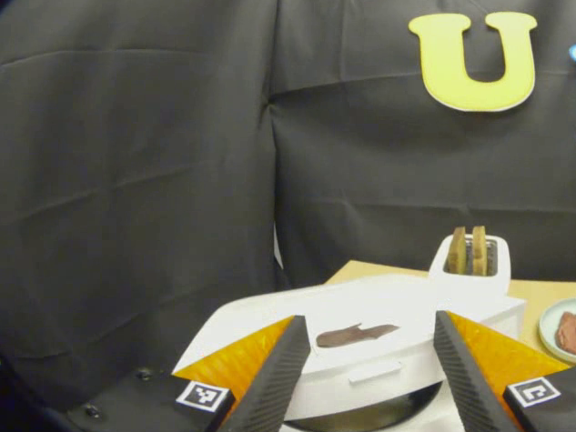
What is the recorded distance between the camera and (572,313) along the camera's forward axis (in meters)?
0.34

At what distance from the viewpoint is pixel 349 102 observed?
74.5cm

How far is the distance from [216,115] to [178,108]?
0.423ft

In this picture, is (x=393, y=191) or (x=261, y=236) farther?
(x=261, y=236)

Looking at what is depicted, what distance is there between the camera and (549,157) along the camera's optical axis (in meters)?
0.43

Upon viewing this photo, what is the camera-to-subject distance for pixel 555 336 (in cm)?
32.1

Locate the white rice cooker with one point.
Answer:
[364,372]

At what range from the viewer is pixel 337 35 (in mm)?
718

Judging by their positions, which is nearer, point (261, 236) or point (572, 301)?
point (572, 301)

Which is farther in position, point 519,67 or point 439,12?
point 439,12

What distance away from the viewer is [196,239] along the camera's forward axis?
2.772ft

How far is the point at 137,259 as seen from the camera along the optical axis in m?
0.72

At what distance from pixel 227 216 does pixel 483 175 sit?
29.12 inches

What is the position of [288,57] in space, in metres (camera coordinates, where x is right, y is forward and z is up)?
(-0.030, 0.862, 0.605)

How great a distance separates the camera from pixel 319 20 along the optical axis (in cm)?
74.6

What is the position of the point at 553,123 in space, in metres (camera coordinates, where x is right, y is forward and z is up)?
(0.561, 0.400, 0.225)

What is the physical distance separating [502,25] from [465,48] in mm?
126

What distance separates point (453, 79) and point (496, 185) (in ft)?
1.01
